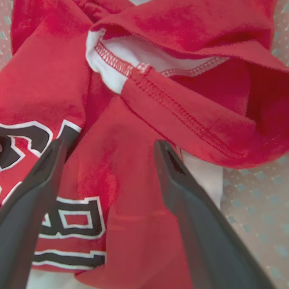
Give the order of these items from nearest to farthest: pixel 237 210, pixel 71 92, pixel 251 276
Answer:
1. pixel 251 276
2. pixel 71 92
3. pixel 237 210

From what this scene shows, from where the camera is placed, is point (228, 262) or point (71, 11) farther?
point (71, 11)

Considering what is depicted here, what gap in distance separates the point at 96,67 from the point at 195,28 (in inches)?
2.37

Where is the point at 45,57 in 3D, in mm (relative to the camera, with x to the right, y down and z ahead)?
(-59, -52, 122)

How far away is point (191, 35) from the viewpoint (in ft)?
0.42

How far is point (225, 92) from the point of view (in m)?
0.14

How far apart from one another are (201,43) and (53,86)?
0.287ft

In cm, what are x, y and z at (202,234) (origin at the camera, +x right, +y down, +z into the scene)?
(1.7, 2.7, 7.1)

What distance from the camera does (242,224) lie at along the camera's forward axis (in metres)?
0.18

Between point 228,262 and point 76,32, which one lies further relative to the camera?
point 76,32

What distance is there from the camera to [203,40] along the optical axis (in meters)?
0.13

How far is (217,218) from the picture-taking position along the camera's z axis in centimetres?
7.3

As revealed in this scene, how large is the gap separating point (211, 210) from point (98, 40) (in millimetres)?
101

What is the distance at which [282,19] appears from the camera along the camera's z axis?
0.570ft

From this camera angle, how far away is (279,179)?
0.17 m

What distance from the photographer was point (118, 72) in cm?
11.9

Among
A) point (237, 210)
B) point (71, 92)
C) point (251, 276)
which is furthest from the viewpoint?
point (237, 210)

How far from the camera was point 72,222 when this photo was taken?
0.12m

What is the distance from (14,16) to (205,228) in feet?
0.53

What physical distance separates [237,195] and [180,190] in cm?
13.1

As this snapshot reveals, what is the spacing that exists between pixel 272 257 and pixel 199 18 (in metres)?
0.15

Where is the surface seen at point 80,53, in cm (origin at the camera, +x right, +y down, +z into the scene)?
(-3.8, -5.5, 12.6)

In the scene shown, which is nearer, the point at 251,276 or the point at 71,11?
the point at 251,276
